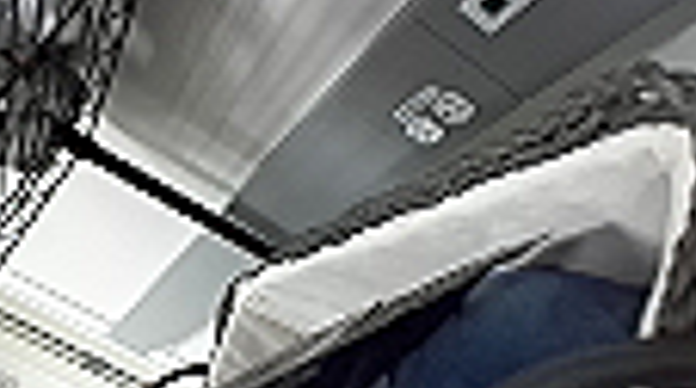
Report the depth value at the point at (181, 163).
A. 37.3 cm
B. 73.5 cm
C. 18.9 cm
B.
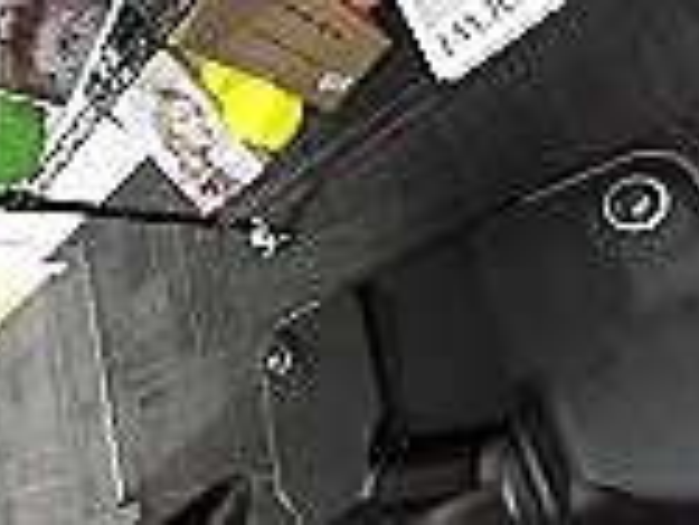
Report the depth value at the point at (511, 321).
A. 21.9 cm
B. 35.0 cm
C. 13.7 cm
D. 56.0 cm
D.
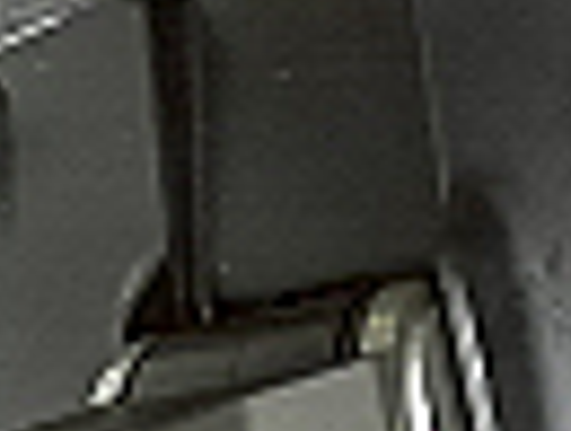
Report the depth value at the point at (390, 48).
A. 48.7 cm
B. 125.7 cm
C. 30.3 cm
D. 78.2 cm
A.
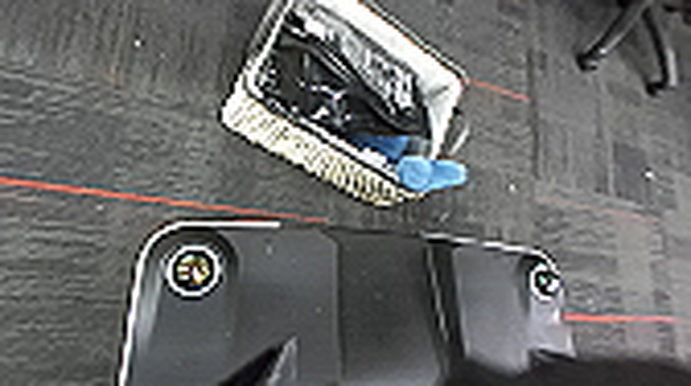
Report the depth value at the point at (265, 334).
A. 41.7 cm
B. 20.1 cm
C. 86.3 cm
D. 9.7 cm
A.
